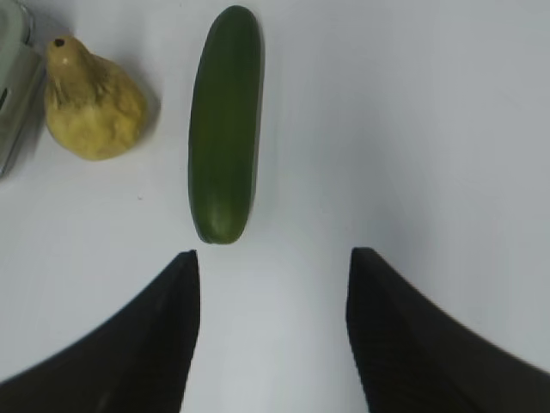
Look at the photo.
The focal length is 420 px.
Prompt: Along the camera's axes (x right, y down, z forward), how many centimetres is the pear from the gripper's fingertips in x, in y, and in z? Make each value positive if it lies on that axis's positive side of the fingertips.
Response: (-11.8, -8.2, 15.4)

Prompt: Suppose the fingertips of the gripper sit at the origin. Along the camera axes, x right, y down, z forward, where is the cucumber, in centimetres?
Response: (-3.5, -7.1, 17.0)

